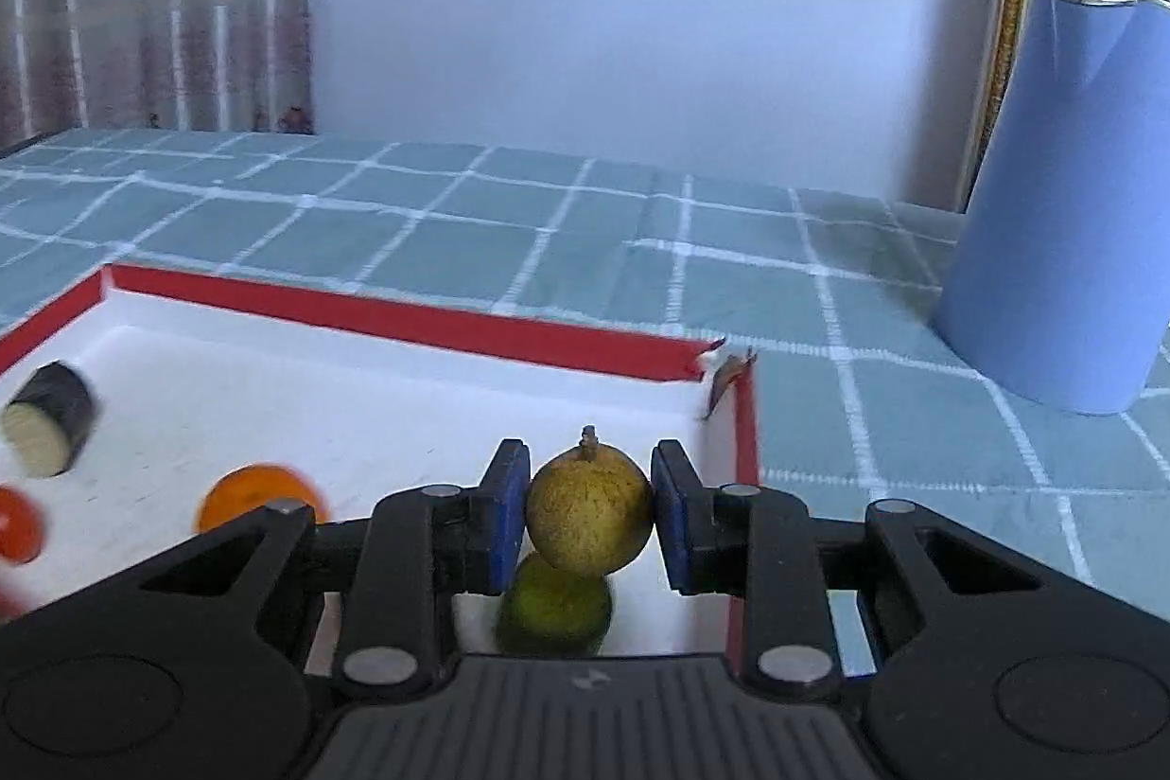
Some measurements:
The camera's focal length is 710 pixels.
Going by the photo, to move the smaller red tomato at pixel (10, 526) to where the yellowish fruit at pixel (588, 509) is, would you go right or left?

right

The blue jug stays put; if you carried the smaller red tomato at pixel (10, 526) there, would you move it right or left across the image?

right

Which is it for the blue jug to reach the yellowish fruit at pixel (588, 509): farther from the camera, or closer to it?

closer

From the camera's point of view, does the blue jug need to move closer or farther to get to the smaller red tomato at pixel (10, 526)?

closer

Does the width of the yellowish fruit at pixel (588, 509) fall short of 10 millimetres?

no

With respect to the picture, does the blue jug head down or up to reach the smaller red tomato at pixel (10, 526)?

down

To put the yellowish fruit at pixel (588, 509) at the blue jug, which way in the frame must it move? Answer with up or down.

up

